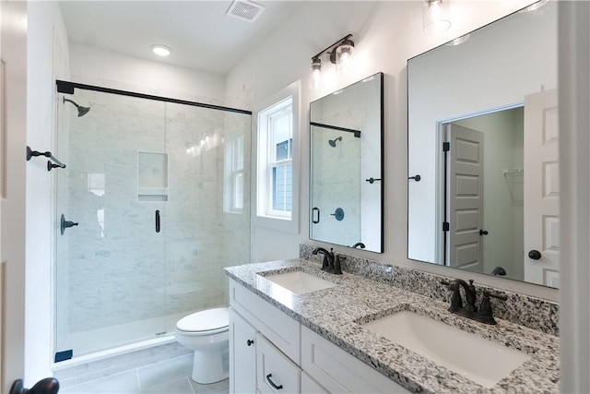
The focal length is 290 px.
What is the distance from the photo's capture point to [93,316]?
2627 mm

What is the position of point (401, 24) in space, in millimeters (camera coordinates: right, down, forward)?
(502, -812, 1363)

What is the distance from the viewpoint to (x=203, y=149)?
3.10 meters

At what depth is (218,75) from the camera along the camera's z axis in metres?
3.26

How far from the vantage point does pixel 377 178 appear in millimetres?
1483

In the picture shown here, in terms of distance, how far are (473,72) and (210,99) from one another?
2.75 metres

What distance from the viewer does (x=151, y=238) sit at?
2.91m

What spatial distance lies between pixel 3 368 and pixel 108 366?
6.95 ft

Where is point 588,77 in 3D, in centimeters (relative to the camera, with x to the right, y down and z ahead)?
(29, -12, 29)

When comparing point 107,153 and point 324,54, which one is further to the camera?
point 107,153

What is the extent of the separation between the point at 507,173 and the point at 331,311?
80 centimetres

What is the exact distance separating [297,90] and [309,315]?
1.56 meters

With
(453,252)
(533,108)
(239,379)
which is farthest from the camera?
(239,379)

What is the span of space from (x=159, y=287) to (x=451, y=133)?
2895mm

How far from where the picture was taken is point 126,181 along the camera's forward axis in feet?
9.08

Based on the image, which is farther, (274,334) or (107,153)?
(107,153)

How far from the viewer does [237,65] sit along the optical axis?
2.97 metres

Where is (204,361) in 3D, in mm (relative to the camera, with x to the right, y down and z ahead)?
(-652, 1179, 2078)

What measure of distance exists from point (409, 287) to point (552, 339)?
50 centimetres

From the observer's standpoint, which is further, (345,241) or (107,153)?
(107,153)

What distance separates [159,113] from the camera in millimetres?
2859

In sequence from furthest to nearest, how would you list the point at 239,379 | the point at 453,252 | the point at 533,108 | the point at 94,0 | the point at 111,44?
1. the point at 111,44
2. the point at 94,0
3. the point at 239,379
4. the point at 453,252
5. the point at 533,108

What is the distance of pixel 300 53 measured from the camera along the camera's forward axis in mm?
2049
